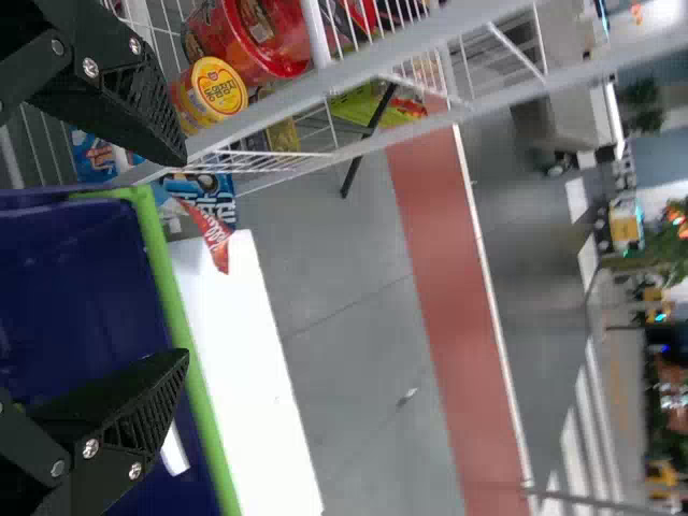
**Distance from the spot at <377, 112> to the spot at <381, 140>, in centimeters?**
71.9

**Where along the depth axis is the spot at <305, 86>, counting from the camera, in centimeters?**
34.3

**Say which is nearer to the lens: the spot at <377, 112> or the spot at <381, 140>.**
spot at <381, 140>

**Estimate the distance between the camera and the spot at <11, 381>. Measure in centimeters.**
46.1

